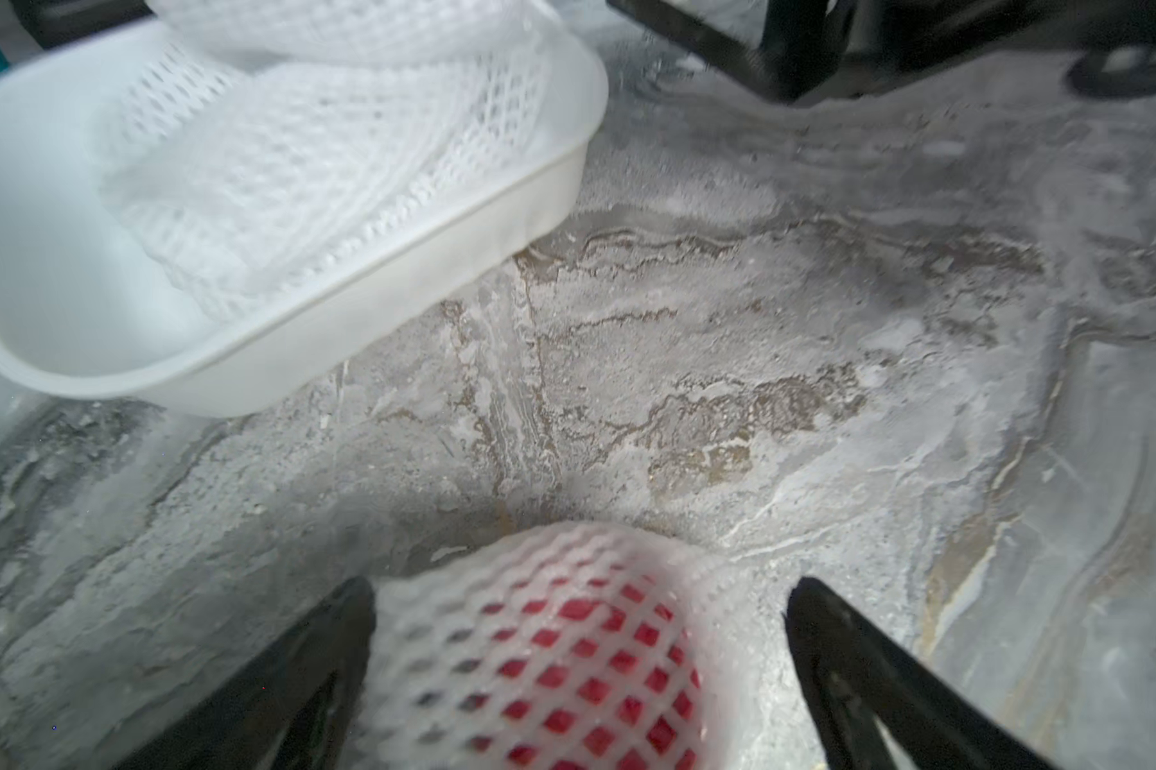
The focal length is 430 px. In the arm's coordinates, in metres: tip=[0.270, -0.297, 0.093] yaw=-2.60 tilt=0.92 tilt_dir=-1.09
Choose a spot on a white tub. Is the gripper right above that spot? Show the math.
White tub: pixel (87, 327)
Where the gripper would land: (569, 598)
Error right in the picture ≈ -0.188 m
Error up in the picture ≈ 0.089 m
Picture right, in the arm's axes = (cos(yaw), sin(yaw)) = (cos(-2.60), sin(-2.60)) = (-0.857, -0.516)
Picture up, in the arm's axes = (-sin(yaw), cos(yaw)) = (0.516, -0.857)
Move = error right × picture right + error up × picture up = -0.188 × (-0.857, -0.516) + 0.089 × (0.516, -0.857) = (0.207, 0.021) m
New position = tip + move = (0.270, -0.297) + (0.207, 0.021) = (0.477, -0.276) m
Distance to move = √(0.207² + 0.021²) = 0.208 m
Lined up (within 0.02 m)? 0.208 ≥ 0.02, so no
